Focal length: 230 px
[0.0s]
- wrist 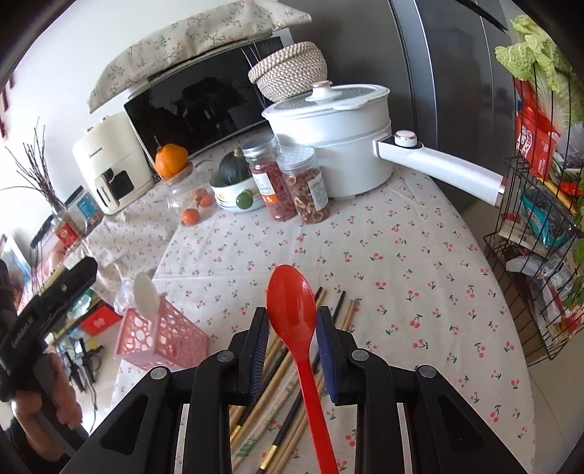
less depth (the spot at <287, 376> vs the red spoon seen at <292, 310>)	the red spoon seen at <292, 310>
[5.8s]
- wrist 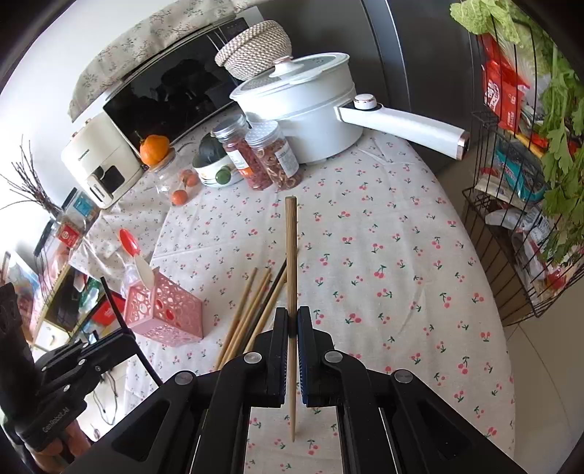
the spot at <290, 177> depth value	378 millimeters
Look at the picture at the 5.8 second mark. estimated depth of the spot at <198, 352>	285 millimeters
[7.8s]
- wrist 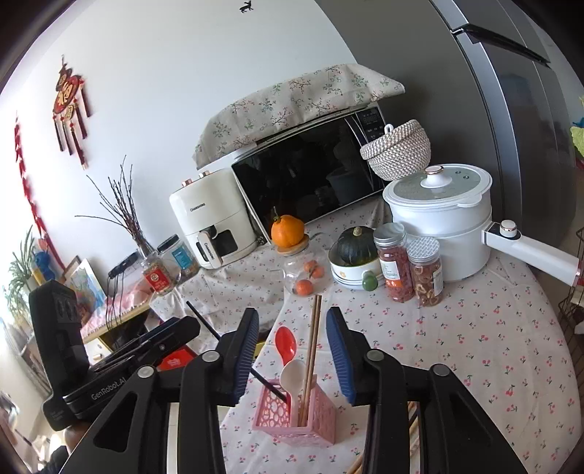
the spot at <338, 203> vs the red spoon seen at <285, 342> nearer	the red spoon seen at <285, 342>
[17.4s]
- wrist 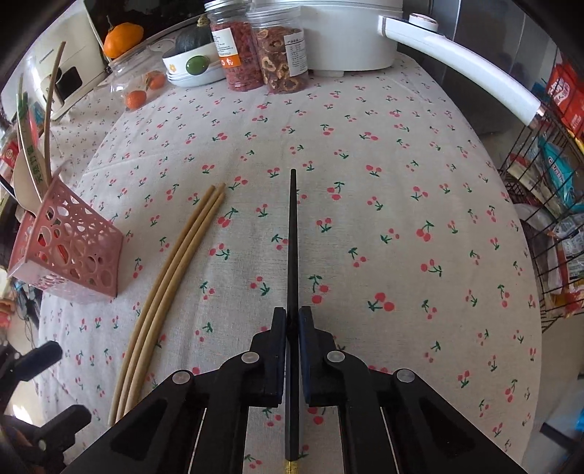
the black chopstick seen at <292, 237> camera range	146 millimeters
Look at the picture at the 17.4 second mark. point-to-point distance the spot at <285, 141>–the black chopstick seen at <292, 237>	105 millimeters
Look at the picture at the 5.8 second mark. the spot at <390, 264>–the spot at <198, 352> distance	288 millimeters
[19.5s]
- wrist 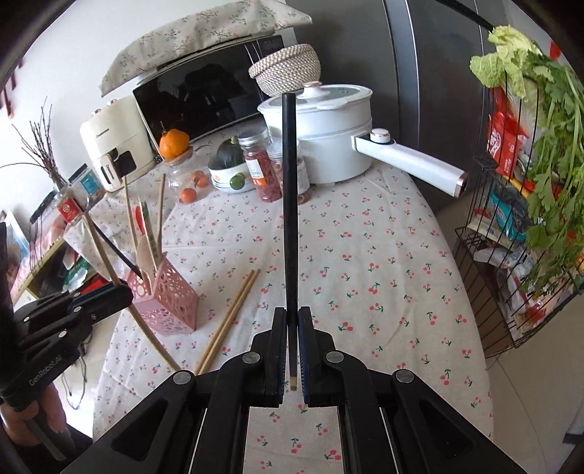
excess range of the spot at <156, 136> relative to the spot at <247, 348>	216 millimeters
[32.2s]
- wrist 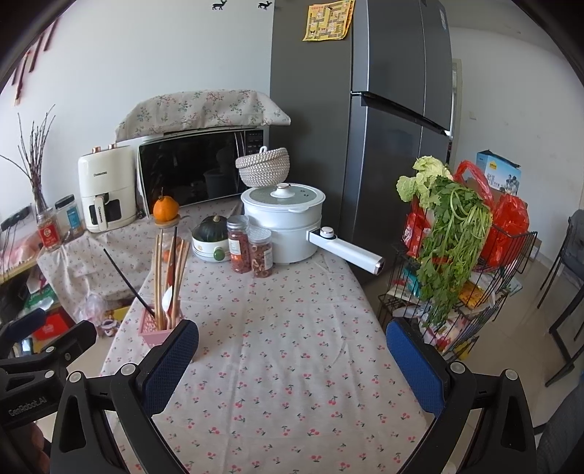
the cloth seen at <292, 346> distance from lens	408 millimeters
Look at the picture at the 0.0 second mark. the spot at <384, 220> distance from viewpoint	333 millimeters
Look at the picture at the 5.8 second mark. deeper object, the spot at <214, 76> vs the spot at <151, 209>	the spot at <151, 209>
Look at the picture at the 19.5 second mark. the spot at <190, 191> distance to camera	519 millimeters
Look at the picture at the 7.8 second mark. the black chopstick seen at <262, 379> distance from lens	261 millimeters
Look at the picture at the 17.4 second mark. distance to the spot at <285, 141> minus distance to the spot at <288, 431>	92 millimeters
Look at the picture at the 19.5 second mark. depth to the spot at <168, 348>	283 millimeters
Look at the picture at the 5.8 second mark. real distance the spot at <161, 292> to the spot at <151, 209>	521 millimeters
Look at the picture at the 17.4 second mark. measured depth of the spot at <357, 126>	190 millimeters
